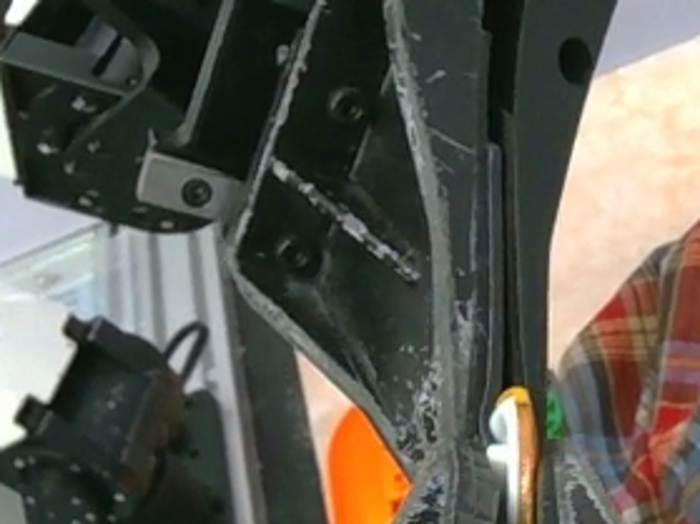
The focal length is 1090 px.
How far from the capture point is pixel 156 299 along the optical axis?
0.759m

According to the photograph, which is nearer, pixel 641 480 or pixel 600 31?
pixel 600 31

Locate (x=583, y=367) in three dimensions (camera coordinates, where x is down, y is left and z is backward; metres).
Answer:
(0.052, -0.116, -0.526)

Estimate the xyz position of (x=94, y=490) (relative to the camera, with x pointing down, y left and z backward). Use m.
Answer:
(0.103, 0.113, -0.512)

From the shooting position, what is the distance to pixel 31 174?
1.132ft

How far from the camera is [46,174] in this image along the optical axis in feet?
1.123

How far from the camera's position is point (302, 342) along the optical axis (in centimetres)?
19.8

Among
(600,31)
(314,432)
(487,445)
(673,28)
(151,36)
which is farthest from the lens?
(673,28)

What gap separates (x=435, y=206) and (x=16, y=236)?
2.356ft

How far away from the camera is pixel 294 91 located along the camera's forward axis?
0.202 m

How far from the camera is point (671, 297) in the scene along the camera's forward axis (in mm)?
523

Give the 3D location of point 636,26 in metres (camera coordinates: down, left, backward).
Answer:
(-0.181, -0.220, -0.818)

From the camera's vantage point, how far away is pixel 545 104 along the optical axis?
184 millimetres

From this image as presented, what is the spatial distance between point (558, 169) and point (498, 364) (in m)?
0.040

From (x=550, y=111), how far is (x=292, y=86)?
0.156 feet

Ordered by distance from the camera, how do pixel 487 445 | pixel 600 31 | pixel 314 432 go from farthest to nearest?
1. pixel 314 432
2. pixel 600 31
3. pixel 487 445

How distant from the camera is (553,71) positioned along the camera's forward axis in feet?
0.613

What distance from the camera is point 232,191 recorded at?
0.219 m

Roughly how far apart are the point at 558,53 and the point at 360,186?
44 millimetres

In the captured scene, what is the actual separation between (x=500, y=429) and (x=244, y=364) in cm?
55.2

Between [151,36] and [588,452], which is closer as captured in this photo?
[151,36]

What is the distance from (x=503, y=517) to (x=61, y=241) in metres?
0.758
